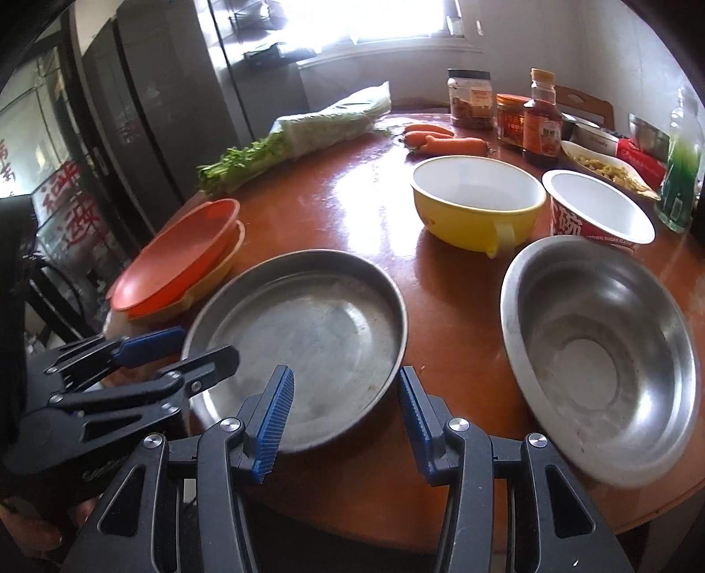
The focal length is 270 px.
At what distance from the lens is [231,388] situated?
0.150 m

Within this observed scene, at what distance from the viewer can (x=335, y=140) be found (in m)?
0.448

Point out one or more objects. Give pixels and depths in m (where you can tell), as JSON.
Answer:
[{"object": "pan", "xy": [304, 322], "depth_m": 0.175}, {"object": "yellow bowl", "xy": [476, 203]}, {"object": "steel bowl", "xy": [604, 348]}, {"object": "stacked plates", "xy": [176, 265]}]

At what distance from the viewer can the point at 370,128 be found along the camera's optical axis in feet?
1.594

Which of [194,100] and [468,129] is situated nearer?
[468,129]

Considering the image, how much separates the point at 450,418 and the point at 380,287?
0.098 meters

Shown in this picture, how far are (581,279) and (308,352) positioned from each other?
180 mm

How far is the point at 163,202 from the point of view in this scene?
3.683 feet

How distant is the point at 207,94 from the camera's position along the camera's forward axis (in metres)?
0.642

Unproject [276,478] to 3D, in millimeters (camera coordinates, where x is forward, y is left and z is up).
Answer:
(113, 36, -89)

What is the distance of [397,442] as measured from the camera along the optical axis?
11.7cm

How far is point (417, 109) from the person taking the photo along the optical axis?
1.054m

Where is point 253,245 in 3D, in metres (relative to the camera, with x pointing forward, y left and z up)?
(0.259, 0.095, 0.057)

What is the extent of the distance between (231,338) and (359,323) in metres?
0.089

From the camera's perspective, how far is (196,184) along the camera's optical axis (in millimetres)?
981

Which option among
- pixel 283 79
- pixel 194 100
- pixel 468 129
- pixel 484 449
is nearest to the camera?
pixel 484 449

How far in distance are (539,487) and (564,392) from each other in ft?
0.301

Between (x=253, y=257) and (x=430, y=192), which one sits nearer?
(x=430, y=192)
